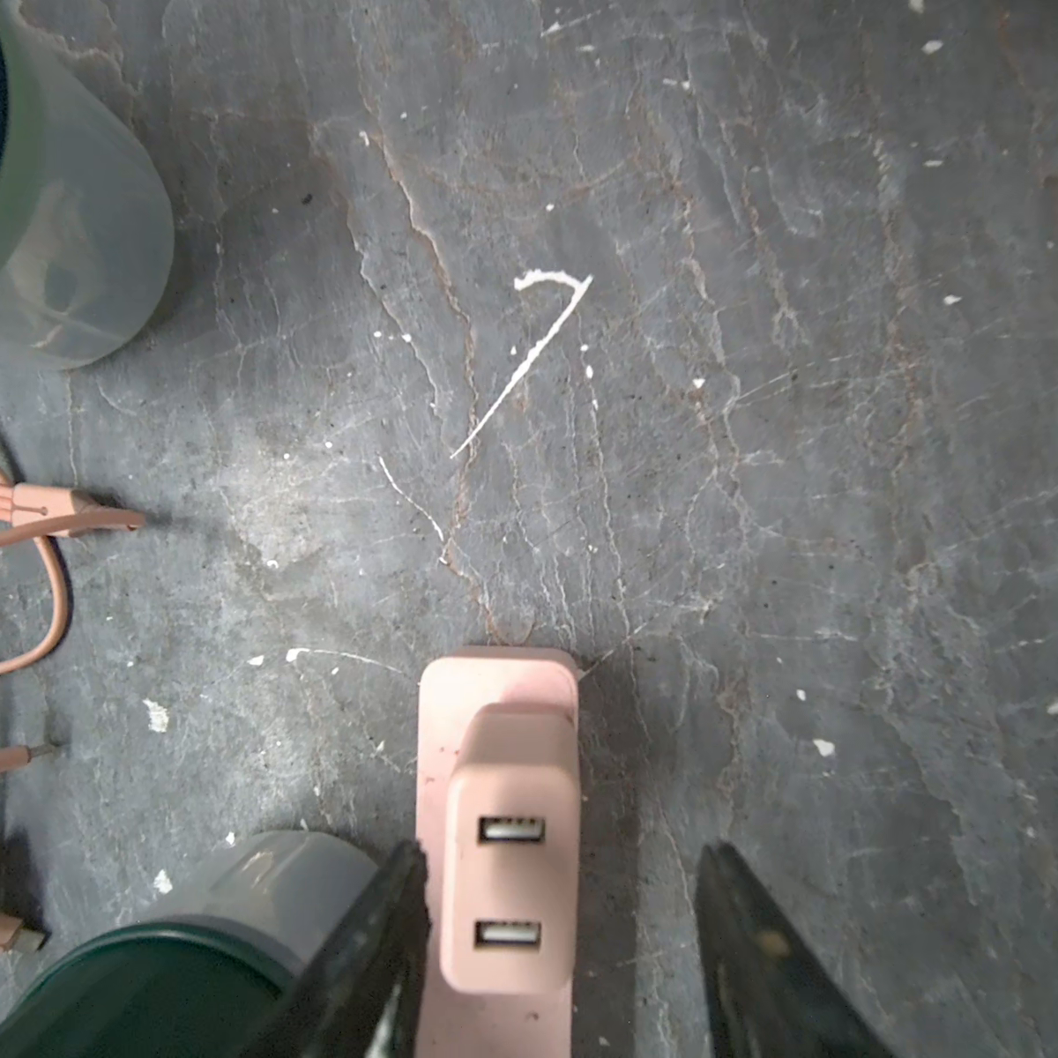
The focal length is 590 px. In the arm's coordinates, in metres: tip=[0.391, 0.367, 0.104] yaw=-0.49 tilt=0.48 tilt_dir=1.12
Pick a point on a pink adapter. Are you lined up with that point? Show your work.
Pink adapter: pixel (498, 696)
Where the gripper would land: (581, 708)
Gap right in the image ≈ -0.021 m
Gap up in the image ≈ 0.012 m
Image right, in the arm's axes = (cos(yaw), sin(yaw)) = (cos(-0.49), sin(-0.49)) = (0.882, -0.471)
Image up, in the arm's axes = (-sin(yaw), cos(yaw)) = (0.471, 0.882)
Move = gap right × image right + gap up × image up = -0.021 × (0.882, -0.471) + 0.012 × (0.471, 0.882) = (-0.013, 0.020) m
Target = tip + move = (0.391, 0.367) + (-0.013, 0.020) = (0.378, 0.387) m
Distance to move = √((-0.013)² + 0.020²) = 0.024 m
Lined up (within 0.02 m)? 0.024 ≥ 0.02, so no
